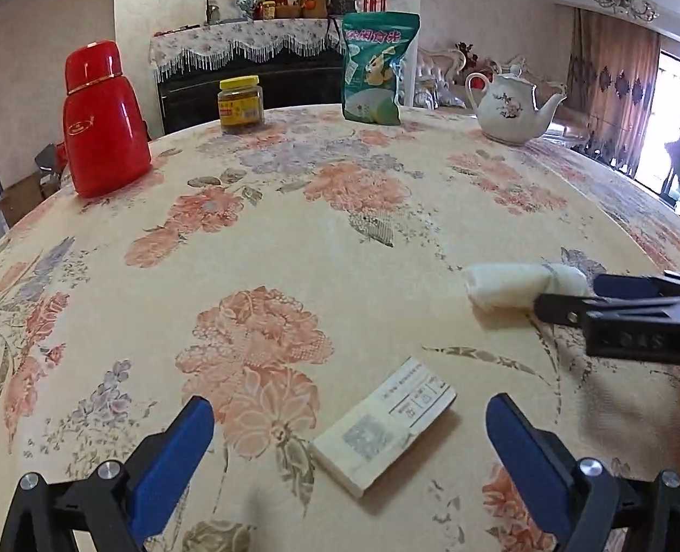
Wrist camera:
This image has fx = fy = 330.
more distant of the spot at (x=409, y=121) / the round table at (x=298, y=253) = spot at (x=409, y=121)
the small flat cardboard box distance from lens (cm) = 12.7
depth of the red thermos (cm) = 34.6
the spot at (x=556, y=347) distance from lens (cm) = 17.9
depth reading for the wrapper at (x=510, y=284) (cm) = 19.1
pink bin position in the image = no pink bin in this image
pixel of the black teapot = not visible
